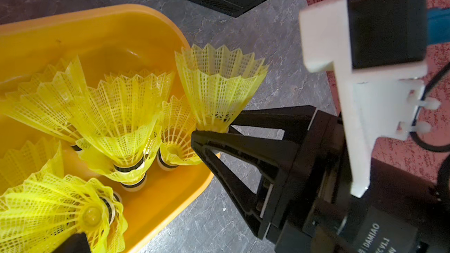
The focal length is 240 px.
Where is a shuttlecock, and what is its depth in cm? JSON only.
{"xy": [221, 76], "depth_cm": 15.2}
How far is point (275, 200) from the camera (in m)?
0.13
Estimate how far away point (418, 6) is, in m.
0.09
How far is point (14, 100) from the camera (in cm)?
15.5
